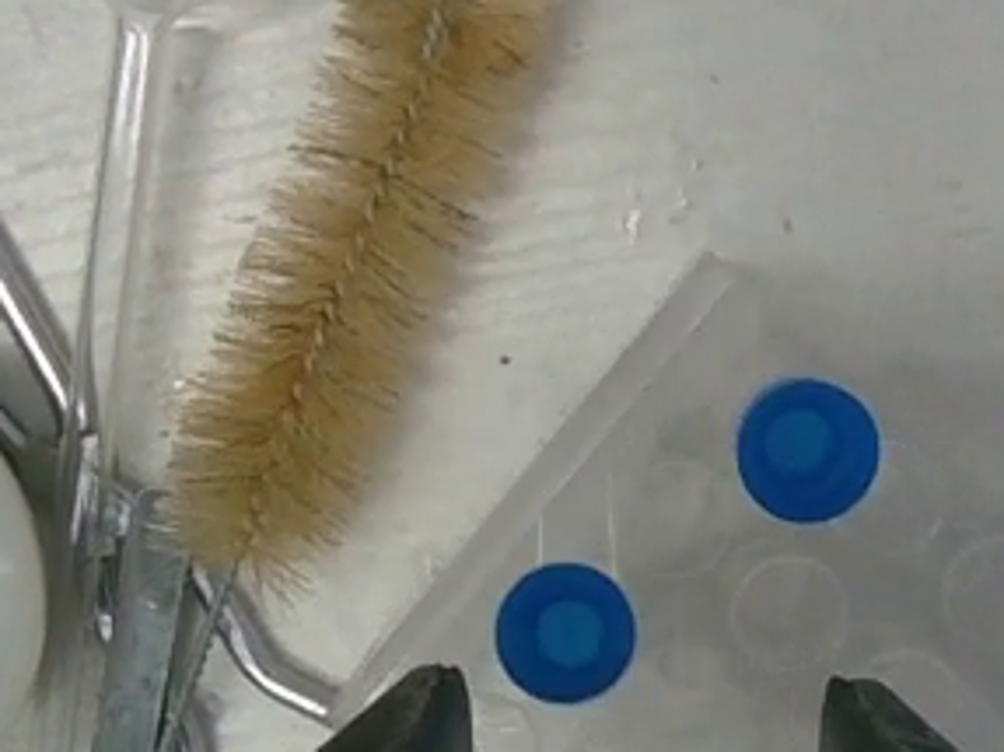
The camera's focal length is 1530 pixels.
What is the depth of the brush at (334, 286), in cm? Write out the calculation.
Real span ~ 2.8 cm
Endpoints: (245, 252), (428, 322)
Span in the image = sqrt((428 - 245)**2 + (322 - 252)**2) = 196 px
Depth = focal length * real span / span in the image = 1530 * 2.8 / 196 = 21.9 cm
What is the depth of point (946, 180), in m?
0.217
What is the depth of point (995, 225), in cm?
21.8
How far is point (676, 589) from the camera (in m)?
0.224
